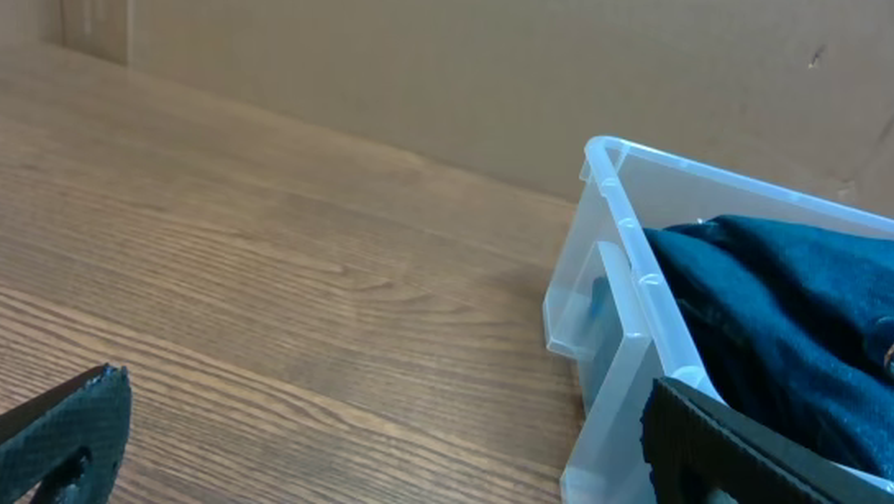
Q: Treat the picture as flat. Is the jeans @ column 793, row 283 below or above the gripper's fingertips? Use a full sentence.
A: In the picture, the jeans @ column 793, row 283 is above the gripper's fingertips.
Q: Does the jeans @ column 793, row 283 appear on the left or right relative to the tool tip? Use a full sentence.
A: Measured against the claw, the jeans @ column 793, row 283 lies right.
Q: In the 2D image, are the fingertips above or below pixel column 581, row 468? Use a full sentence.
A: The fingertips appear above pixel column 581, row 468 in the 2D image.
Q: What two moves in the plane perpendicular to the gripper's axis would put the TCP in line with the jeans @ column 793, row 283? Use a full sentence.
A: It's 8.4 inches to the right and 3.3 inches down in the gripper's frame.
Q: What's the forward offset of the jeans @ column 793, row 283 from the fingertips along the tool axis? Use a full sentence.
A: For the fingertips to be even with the jeans @ column 793, row 283, the arm must advance 6.4 inches.
